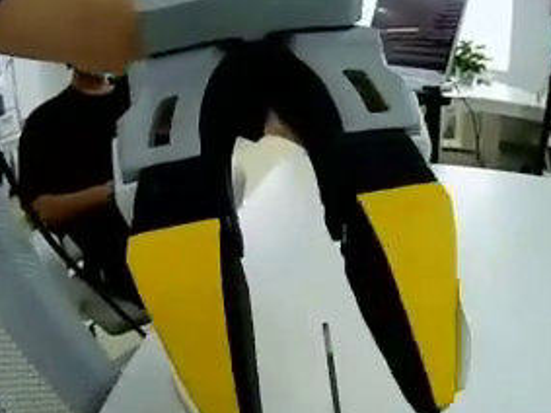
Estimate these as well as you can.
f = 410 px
1. Is the surface at x=380, y=71 set back farther from the camera than the surface at x=219, y=221? Write 1 for yes and 0 for no.
1
2. Depth estimate for the surface at x=514, y=339, please. Measure in inches.
Approx. 9.0 in.
3. the surface at x=540, y=363 vs the surface at x=261, y=273, which is further away
The surface at x=261, y=273.
4. How far from the camera would you say the surface at x=201, y=376 is? Measure in inches.
Approx. 2.7 in.
5. From the camera, how far is the surface at x=203, y=238? Measure in inches.
Approx. 3.2 in.
6. What's the length of the vector from the surface at x=380, y=71 to the surface at x=203, y=238? Measure in inches.
Approx. 3.1 in.
